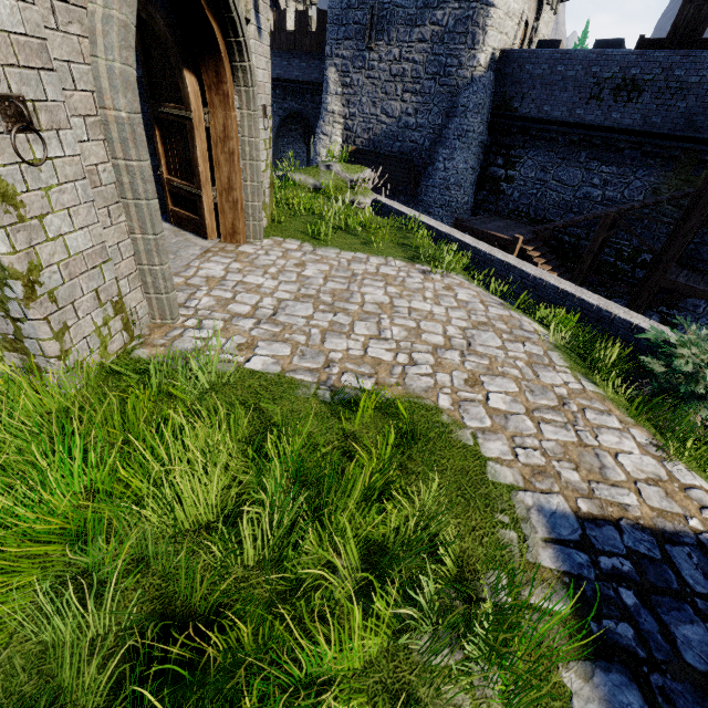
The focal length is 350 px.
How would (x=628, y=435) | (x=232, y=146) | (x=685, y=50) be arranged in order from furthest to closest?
(x=685, y=50) > (x=232, y=146) > (x=628, y=435)

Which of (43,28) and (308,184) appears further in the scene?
(308,184)

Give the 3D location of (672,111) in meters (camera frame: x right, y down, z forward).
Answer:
(12.51, -9.55, 13.93)

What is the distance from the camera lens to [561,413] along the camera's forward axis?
3.96 metres

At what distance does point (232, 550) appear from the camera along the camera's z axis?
7.27 ft

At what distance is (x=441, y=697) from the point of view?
1.91 m

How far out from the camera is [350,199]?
11750 mm

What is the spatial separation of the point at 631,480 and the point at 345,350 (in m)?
3.19

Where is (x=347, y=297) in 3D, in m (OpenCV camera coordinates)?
(-0.10, -0.92, 5.73)

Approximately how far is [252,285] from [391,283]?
7.85 feet

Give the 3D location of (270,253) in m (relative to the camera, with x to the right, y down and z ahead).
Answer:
(-1.62, -1.94, 6.85)

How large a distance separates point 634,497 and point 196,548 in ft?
11.9

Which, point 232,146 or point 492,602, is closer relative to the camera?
point 492,602

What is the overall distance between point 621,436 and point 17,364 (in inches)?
235

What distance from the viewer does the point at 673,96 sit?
543 inches

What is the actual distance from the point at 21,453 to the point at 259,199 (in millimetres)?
5683

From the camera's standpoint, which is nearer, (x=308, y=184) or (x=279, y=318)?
(x=279, y=318)

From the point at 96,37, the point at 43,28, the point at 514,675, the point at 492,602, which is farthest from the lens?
the point at 96,37

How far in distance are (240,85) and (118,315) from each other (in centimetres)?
443

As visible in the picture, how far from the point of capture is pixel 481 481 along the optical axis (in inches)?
122

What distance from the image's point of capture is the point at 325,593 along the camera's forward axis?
2.24m

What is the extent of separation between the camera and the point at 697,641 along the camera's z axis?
227 centimetres

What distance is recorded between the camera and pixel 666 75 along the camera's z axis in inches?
540
